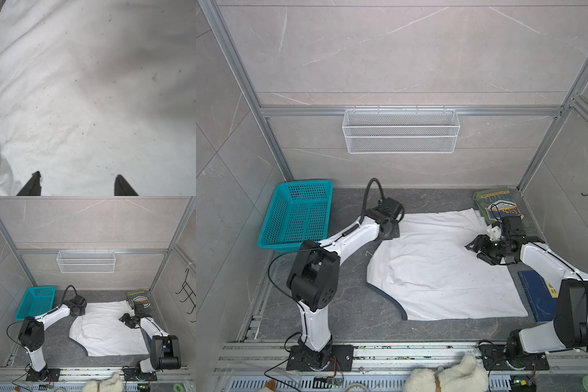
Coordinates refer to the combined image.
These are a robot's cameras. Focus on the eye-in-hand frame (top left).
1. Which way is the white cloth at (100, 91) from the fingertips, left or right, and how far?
right by 0.023 m
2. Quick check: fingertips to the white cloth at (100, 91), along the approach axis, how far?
approximately 0.085 m
